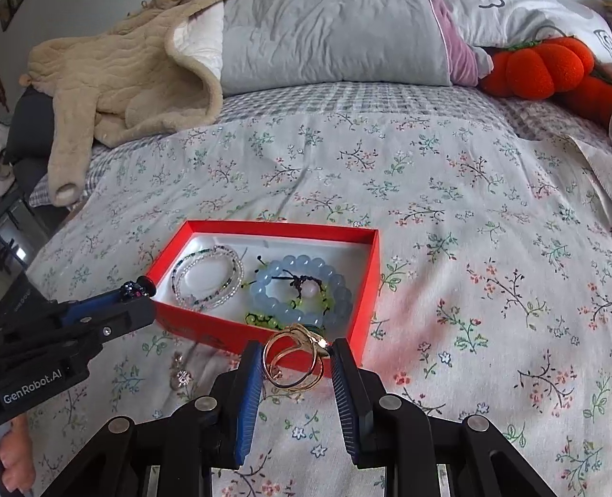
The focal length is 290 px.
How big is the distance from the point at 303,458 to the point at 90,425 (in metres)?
0.198

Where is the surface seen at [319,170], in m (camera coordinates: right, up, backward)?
(0.018, 0.108, -0.399)

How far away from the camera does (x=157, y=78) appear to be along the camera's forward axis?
733 millimetres

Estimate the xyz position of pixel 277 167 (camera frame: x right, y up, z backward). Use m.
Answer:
(-0.041, 0.119, -0.417)

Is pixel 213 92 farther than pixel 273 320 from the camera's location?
Yes

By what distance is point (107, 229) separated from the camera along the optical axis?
0.392 m

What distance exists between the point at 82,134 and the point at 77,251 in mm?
590

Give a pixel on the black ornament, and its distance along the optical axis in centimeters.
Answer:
[136, 289], 17.1 centimeters

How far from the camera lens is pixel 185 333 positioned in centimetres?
22.4

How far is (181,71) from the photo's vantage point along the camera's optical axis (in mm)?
662

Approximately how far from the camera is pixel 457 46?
47.2cm

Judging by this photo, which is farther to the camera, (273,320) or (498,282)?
(498,282)

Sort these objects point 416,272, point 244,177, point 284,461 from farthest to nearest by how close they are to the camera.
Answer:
point 244,177 > point 416,272 > point 284,461

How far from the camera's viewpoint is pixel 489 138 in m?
0.348

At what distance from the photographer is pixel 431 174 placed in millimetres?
350

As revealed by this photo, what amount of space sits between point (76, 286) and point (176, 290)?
0.756ft

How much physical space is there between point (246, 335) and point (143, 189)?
462mm

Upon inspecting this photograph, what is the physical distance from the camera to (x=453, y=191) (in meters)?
0.322

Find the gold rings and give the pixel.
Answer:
[294,359]
